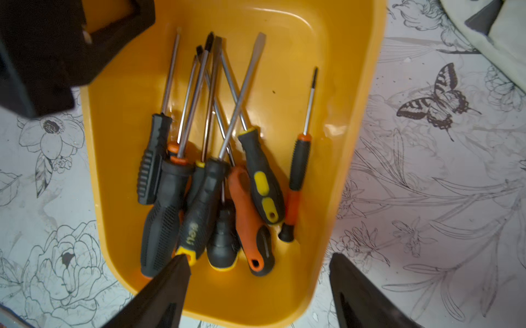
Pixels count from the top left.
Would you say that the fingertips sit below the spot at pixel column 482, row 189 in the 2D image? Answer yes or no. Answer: Yes
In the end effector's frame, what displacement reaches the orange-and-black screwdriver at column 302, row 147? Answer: Right by 3.5 cm, then up by 2.9 cm, then forward by 8.0 cm
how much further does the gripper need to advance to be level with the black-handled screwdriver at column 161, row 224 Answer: 4.9 cm
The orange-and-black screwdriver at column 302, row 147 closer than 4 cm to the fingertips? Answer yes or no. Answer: No
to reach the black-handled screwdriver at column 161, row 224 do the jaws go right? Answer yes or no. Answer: No
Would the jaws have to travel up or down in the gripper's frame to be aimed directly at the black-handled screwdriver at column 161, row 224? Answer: Down
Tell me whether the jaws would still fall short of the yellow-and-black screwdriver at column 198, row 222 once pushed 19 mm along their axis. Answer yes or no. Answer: Yes
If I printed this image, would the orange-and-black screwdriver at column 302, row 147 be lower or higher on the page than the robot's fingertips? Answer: Higher
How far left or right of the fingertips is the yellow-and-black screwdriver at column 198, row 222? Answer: Left by 4.9 cm
